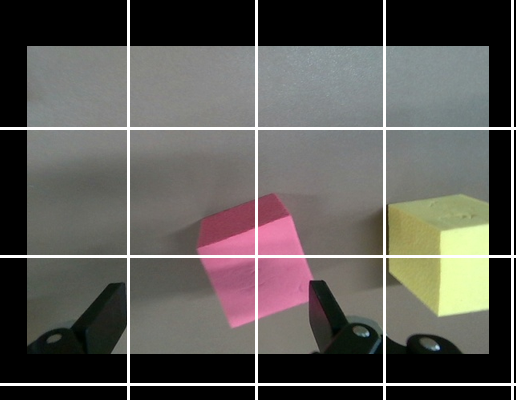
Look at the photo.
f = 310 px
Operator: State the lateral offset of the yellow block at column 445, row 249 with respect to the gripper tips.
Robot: The left/right gap between the gripper fingers and the yellow block at column 445, row 249 measures 14.3 cm right.
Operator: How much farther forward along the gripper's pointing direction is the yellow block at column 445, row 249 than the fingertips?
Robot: For the fingertips to be even with the yellow block at column 445, row 249, the arm must advance 3.2 cm.
